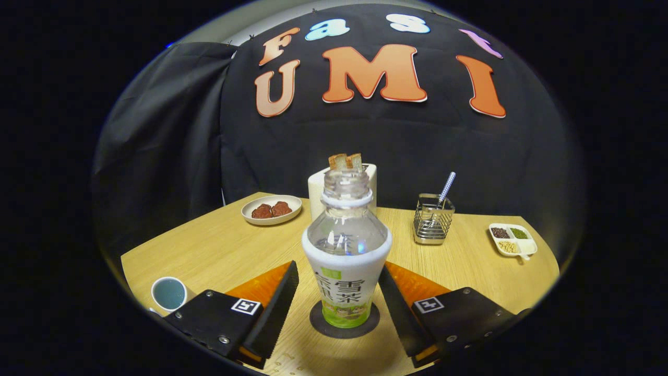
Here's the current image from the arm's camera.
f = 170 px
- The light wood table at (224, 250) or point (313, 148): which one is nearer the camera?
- The light wood table at (224, 250)
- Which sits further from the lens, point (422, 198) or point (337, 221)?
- Point (422, 198)
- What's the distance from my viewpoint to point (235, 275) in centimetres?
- About 25.0 centimetres
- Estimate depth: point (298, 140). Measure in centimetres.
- About 60.7 centimetres
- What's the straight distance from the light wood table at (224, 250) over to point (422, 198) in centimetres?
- About 48.3 centimetres
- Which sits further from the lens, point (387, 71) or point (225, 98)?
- Point (225, 98)
